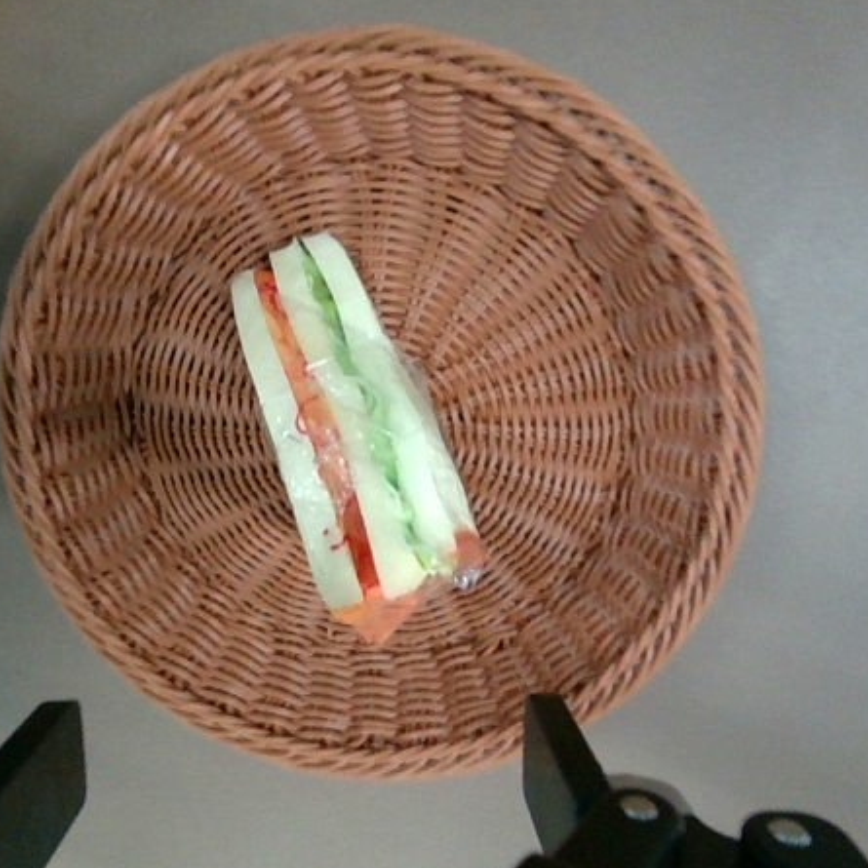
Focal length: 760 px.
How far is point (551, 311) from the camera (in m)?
0.309
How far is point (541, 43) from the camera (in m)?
0.300
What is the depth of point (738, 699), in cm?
36.8
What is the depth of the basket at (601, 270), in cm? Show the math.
Physical span ≈ 29.2 cm
Edge pixels: (35, 559), (720, 242)
Span in the image = √((720 − 35)² + (559 − 242)²) = 755 px
Distance = focal length × physical span ÷ span in the image = 760 × 29.2 ÷ 755 = 29.4 cm
